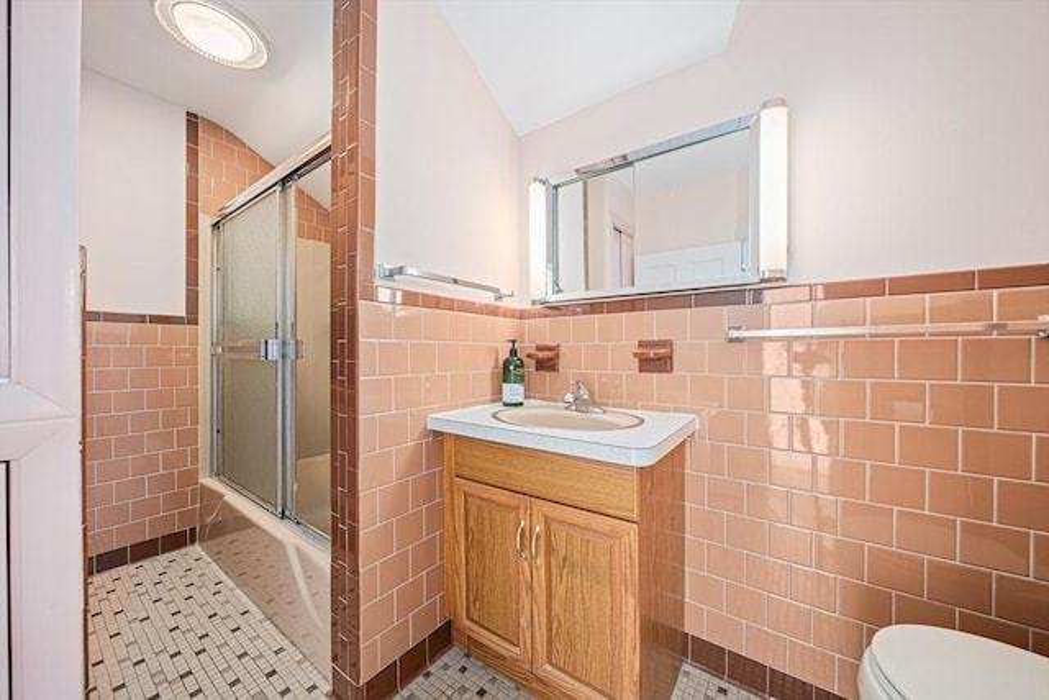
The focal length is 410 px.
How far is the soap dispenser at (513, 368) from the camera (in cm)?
153.0
